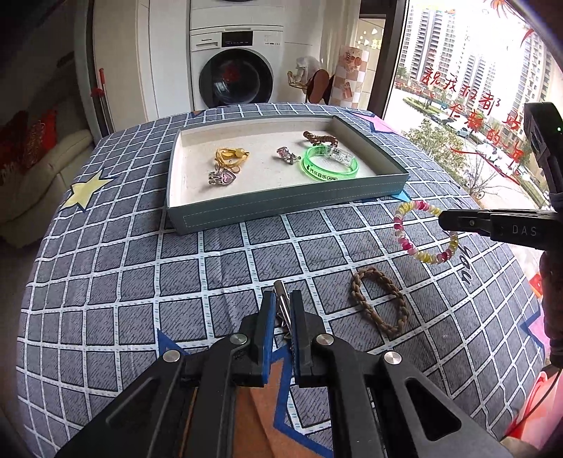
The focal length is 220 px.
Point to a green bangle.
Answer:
(330, 165)

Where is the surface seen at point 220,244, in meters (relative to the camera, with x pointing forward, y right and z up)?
(0.196, -0.059, -0.003)

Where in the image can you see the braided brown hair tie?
(380, 302)

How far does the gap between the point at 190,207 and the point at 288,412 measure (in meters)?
0.18

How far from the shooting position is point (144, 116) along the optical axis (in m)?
0.85

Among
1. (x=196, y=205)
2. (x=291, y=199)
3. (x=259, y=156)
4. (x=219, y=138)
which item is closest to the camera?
(x=196, y=205)

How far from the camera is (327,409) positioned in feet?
0.37

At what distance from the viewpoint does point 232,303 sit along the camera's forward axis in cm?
16.0

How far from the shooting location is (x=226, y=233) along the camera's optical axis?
20.6 cm

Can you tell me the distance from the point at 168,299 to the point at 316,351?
13.4 centimetres

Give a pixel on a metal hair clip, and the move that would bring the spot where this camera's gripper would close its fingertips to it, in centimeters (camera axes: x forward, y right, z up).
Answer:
(281, 302), offset (2.9, -0.1, -1.2)

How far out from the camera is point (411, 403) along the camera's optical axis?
4.0 cm

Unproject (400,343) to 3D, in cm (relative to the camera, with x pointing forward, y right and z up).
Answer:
(14.5, 9.5, -8.4)

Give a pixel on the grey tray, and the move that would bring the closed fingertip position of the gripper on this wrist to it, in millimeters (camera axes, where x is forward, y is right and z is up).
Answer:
(281, 211), offset (92, -2, 65)

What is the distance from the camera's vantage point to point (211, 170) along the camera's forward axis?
0.880ft

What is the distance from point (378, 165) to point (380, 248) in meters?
0.16

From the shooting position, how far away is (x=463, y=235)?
0.23 meters

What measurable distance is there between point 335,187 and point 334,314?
130 mm

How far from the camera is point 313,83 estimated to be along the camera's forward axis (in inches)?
41.51

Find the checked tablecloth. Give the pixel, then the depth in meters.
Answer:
(123,274), 0.163 meters

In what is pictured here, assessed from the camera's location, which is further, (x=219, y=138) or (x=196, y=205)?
(x=219, y=138)

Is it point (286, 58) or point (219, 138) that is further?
point (286, 58)
